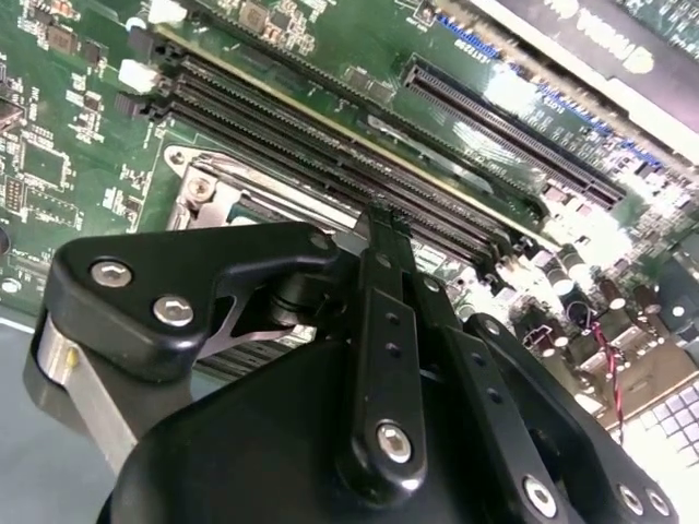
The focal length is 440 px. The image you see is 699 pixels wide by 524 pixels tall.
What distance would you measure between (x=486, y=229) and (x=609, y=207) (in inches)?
1.71

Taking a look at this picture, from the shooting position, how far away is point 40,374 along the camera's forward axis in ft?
0.254

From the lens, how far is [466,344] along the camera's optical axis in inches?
3.73

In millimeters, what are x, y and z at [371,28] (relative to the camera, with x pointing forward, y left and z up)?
(133, -8, 71)

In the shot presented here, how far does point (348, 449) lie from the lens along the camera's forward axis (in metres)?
0.061

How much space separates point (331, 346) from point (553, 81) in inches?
2.47

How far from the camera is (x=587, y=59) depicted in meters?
0.072

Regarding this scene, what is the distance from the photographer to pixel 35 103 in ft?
0.497

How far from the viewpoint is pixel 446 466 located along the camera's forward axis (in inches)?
2.77

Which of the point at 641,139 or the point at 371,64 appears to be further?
the point at 371,64

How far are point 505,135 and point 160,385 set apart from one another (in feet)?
0.406

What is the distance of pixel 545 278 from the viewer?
0.187 metres

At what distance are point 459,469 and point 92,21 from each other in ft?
0.530

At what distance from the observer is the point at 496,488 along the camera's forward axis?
0.209 ft

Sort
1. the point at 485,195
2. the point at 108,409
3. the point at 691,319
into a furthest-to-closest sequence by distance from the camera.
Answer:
the point at 691,319, the point at 485,195, the point at 108,409

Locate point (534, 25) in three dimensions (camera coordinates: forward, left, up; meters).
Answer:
(0.070, -0.030, 0.038)

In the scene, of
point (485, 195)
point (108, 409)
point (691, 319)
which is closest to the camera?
point (108, 409)

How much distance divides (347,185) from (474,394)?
0.102 m

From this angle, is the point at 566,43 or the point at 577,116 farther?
the point at 577,116

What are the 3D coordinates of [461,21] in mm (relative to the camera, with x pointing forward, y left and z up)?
(70, -19, 39)

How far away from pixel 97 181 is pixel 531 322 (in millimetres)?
191

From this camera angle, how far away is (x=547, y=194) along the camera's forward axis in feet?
0.530

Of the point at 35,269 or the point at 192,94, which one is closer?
the point at 192,94
